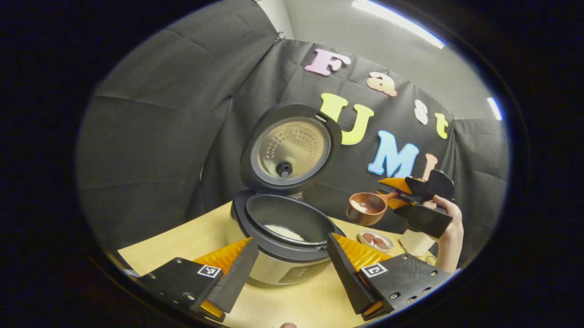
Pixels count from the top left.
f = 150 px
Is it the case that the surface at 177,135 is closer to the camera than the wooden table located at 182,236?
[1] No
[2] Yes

[1] No

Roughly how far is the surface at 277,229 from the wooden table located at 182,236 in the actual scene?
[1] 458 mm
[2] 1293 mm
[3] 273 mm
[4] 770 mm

[3] 273 mm

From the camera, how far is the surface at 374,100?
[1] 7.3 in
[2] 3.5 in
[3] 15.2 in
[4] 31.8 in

[4] 31.8 in

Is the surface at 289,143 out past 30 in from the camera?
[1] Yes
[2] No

[2] No

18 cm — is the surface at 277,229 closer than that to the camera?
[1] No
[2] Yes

[1] No

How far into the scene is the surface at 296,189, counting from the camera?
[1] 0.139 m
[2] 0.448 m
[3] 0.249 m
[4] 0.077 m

[2] 0.448 m

